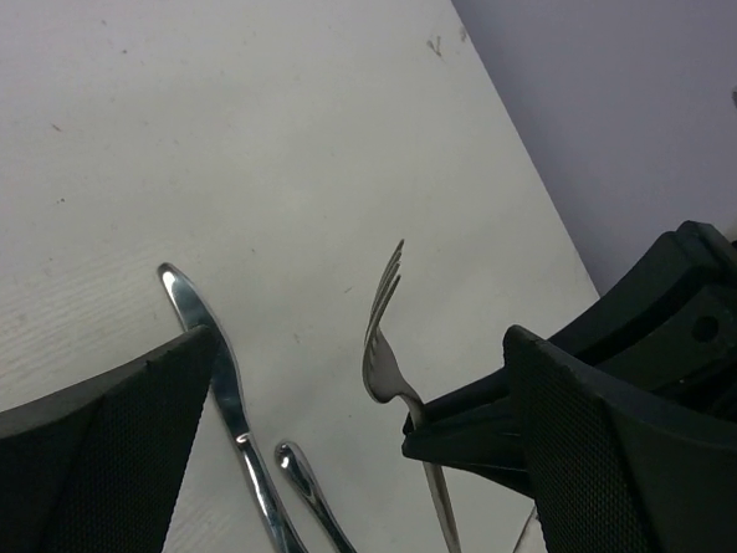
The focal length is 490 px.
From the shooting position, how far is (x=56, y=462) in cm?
7.7

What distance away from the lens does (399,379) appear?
175 millimetres

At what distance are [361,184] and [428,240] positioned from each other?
8.6cm

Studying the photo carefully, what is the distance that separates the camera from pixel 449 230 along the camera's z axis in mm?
481

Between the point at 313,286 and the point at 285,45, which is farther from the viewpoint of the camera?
the point at 285,45

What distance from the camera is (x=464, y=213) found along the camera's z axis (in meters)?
0.506

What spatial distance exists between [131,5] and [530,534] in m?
0.372

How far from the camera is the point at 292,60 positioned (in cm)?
40.3

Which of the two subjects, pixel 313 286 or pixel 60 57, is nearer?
pixel 60 57

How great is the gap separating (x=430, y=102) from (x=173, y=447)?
47.8 cm

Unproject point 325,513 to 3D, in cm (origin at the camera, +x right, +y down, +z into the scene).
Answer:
(-2.8, 15.2, 30.8)

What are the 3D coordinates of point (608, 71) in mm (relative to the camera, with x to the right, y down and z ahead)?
(298, -255, 592)

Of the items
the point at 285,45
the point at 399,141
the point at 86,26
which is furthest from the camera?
the point at 399,141

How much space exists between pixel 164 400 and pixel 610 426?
0.313 feet

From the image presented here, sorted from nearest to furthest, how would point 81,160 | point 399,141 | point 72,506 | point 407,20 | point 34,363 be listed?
point 72,506
point 34,363
point 81,160
point 399,141
point 407,20

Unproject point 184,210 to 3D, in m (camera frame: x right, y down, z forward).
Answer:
(-0.115, -0.041, 0.305)

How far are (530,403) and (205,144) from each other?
0.290 m

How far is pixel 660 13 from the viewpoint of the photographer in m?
0.538

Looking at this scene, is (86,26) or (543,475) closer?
(543,475)

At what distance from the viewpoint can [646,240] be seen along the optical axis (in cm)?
65.4

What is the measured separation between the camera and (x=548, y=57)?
24.52 inches

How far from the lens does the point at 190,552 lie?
25.5cm

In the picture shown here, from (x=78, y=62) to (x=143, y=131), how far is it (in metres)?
0.050
